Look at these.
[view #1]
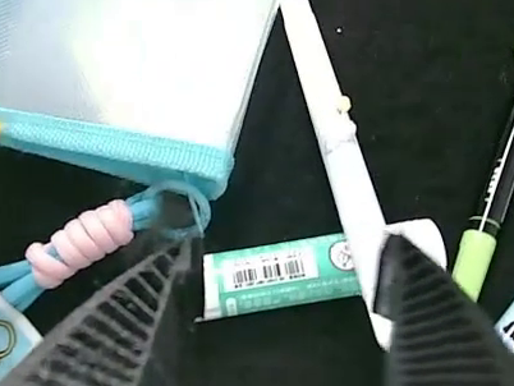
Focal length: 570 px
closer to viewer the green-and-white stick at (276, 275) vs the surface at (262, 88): The green-and-white stick at (276, 275).
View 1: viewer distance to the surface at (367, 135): 198 millimeters.
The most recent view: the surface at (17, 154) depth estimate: 205 millimeters.
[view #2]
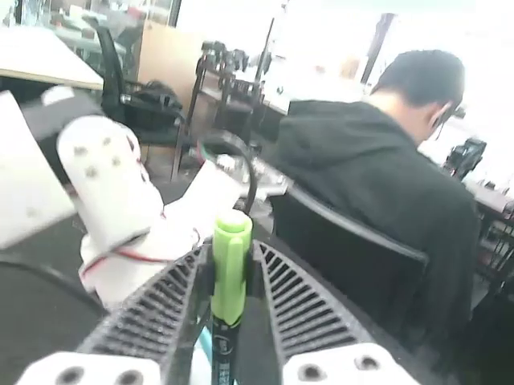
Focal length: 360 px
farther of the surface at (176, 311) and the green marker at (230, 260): The green marker at (230, 260).
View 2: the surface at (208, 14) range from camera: 2563 millimeters.
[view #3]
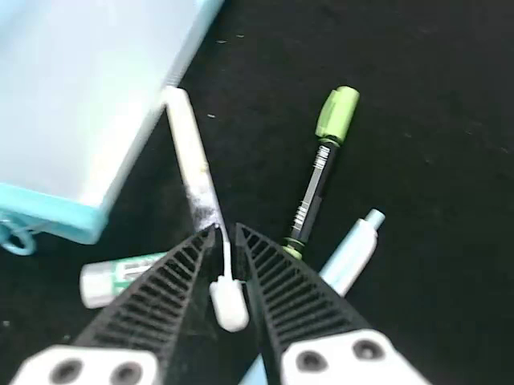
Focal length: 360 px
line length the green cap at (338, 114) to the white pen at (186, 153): 91 millimeters.
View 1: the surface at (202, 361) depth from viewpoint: 174 millimeters.
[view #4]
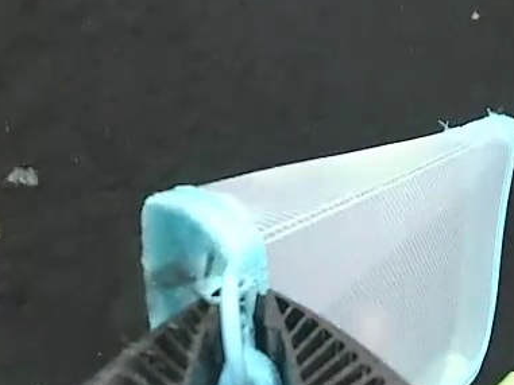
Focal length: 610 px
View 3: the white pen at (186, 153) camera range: 193 millimeters.
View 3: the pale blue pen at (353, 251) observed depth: 182 millimeters.
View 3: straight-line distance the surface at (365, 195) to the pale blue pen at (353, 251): 37 millimeters.
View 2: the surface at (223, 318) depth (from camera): 133 millimeters.
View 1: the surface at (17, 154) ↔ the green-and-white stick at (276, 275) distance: 104 millimeters.
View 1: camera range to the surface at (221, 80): 207 millimeters.
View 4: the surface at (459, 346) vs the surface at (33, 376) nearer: The surface at (33, 376).
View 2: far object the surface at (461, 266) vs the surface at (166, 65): The surface at (166, 65).
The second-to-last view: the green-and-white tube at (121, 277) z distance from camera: 166 millimeters.
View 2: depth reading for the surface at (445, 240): 633 millimeters.
